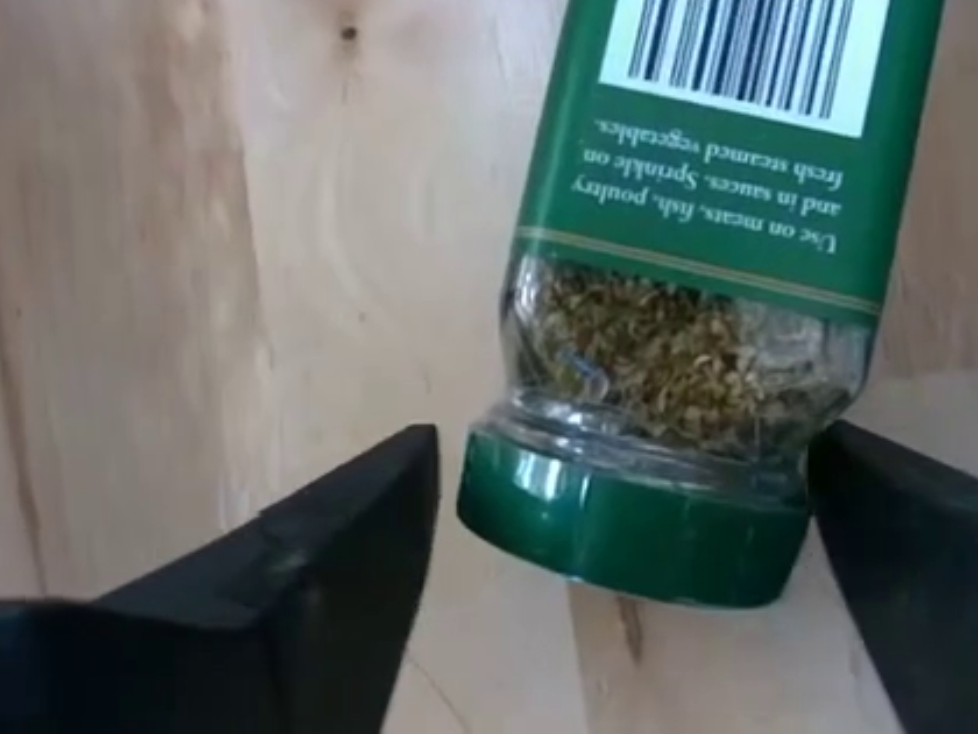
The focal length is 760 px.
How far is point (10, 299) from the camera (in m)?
0.129
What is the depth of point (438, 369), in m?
0.125
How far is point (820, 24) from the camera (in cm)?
8.4
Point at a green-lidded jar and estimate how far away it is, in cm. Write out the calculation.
Pixel: (709, 245)
Opposite edges: (523, 201), (886, 284)
Apparent span = √((886 - 523)² + (284 - 201)²) = 372 px
Physical span ≈ 4.2 cm
Distance = focal length · physical span / apparent span = 760 · 4.2 / 372 = 8.6 cm
